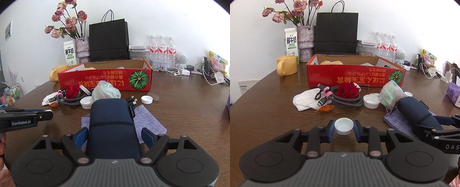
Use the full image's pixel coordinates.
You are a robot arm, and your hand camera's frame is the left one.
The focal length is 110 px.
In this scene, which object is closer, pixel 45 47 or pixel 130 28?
pixel 130 28

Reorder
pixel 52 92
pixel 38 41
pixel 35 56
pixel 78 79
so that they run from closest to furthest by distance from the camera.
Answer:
pixel 78 79, pixel 52 92, pixel 38 41, pixel 35 56

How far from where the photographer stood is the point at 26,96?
390 millimetres

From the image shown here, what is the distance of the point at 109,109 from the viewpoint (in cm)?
15.3

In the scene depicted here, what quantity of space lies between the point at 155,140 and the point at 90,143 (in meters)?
0.07

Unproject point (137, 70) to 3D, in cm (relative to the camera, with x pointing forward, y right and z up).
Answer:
(29.3, 6.5, 9.6)

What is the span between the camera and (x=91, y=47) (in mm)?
636

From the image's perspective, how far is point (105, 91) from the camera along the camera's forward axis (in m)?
0.21

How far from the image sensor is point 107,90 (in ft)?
0.71

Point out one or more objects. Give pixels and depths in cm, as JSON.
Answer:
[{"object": "purple cloth bag", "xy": [147, 120], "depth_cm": 20.0}, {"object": "navy blue pouch", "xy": [112, 125], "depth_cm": 13.0}]

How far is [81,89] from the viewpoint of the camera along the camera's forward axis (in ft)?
0.96

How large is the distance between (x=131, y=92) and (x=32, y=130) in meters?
0.30

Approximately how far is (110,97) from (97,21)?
2.412ft

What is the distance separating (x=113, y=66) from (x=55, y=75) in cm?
31.1

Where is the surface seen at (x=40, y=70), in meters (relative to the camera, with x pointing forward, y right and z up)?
(0.986, -0.877, 0.393)

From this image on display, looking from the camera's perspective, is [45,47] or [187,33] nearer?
[187,33]

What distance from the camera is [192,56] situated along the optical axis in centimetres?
55.7

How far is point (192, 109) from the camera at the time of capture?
0.22 metres
